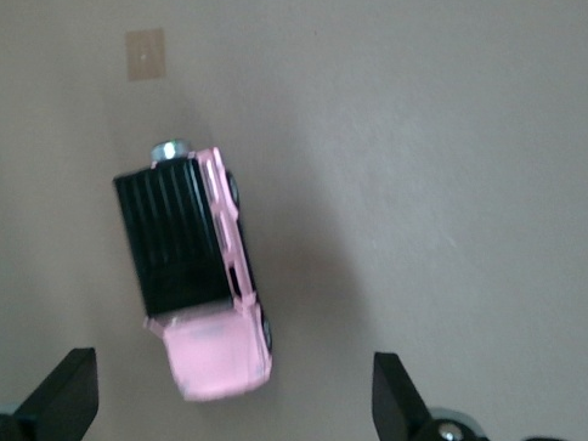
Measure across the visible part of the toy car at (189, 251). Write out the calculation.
True span ≈ 13.5 cm
Edge pixels: (164, 142), (224, 396)
Span in pixels = √((224 - 164)² + (396 - 142)²) = 261 px
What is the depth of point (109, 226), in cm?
26.7
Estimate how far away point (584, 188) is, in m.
0.247
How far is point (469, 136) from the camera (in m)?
0.252
